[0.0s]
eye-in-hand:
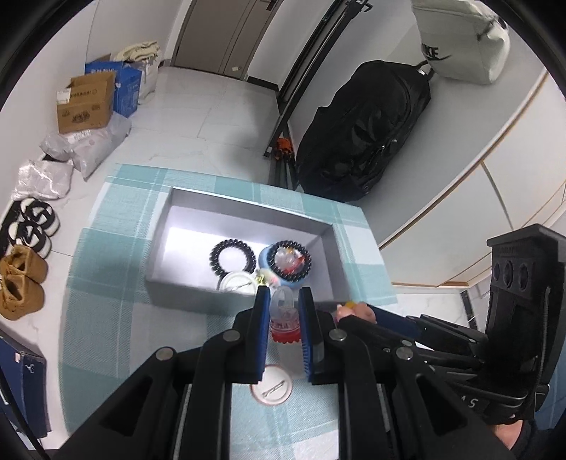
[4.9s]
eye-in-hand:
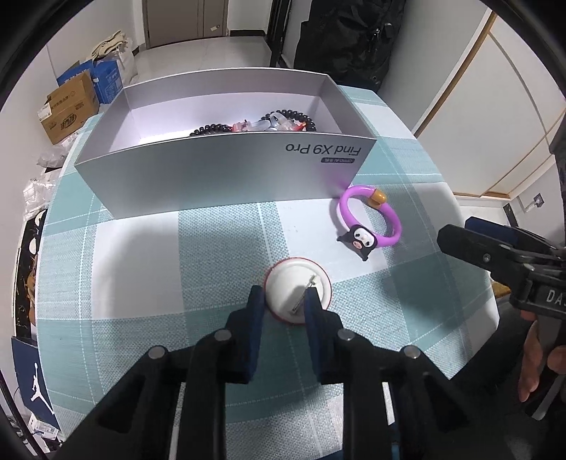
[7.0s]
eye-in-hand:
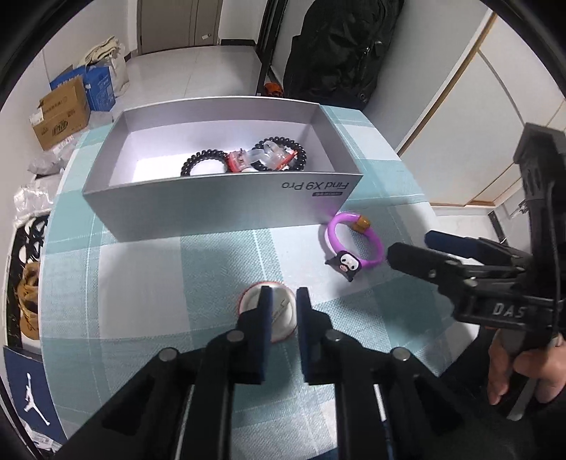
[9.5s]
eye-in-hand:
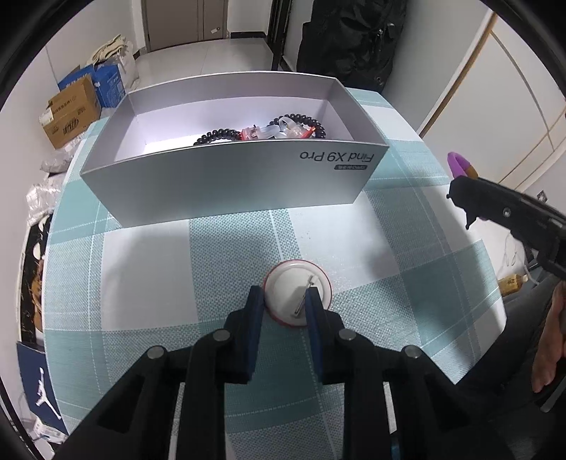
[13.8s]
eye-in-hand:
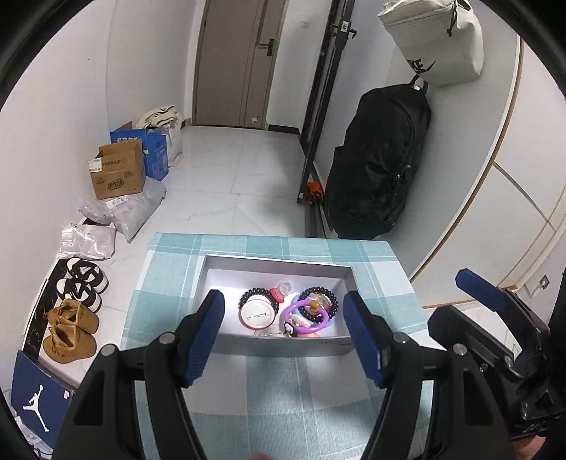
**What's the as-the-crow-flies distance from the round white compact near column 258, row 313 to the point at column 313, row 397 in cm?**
Just about 12.1 cm.

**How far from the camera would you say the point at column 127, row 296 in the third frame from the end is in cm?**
About 12.2 cm.

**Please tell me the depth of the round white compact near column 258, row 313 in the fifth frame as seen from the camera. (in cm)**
25.1 cm.

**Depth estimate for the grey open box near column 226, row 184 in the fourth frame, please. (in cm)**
The depth is 11.9 cm.

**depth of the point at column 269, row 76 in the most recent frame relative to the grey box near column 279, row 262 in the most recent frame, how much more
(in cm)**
155.3 cm.

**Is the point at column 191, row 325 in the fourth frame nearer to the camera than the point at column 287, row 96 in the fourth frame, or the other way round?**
The point at column 191, row 325 in the fourth frame is closer.

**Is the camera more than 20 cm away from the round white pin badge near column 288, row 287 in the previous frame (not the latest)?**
no

